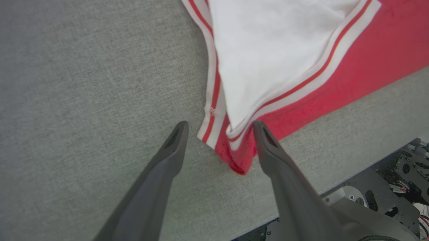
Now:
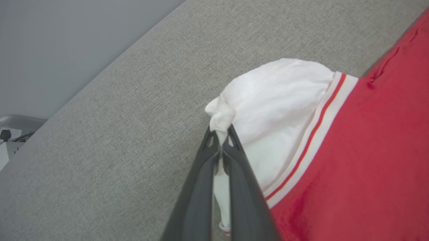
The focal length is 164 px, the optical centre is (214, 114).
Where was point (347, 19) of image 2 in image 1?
out of view
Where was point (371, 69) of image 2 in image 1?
out of view
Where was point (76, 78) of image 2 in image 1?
out of view
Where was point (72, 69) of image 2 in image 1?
out of view
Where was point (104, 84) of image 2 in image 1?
out of view
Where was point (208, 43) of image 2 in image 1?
out of view
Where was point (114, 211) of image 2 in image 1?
out of view
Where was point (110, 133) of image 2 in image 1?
out of view
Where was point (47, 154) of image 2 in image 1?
out of view
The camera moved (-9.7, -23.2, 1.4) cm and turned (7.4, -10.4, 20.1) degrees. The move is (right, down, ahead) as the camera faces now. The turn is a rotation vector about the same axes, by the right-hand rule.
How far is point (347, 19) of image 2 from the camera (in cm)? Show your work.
Match in image 1: out of view, so can't triangulate
Estimated depth ≈ 15.8 cm
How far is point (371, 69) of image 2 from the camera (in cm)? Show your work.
Match in image 1: out of view, so can't triangulate
Estimated depth ≈ 14.4 cm
